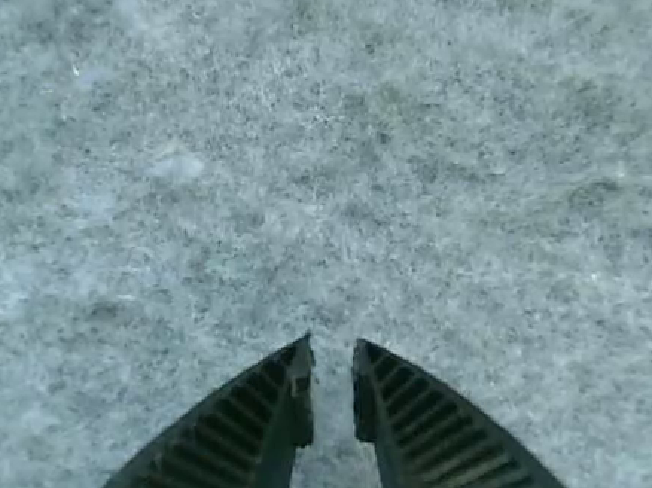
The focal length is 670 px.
**Question:** Which would the camera see as farther away: the surface at <597, 55> or the surface at <192, 444>?
**Answer:** the surface at <597, 55>

**Question:** How much distance separates the camera from the surface at <203, 354>?
**Answer:** 137mm

**Question:** The surface at <517, 188> — depth?
**Answer:** 132mm

**Question:** Between the surface at <203, 354> and the surface at <308, 97>, what's the distance?
**Answer:** 57mm

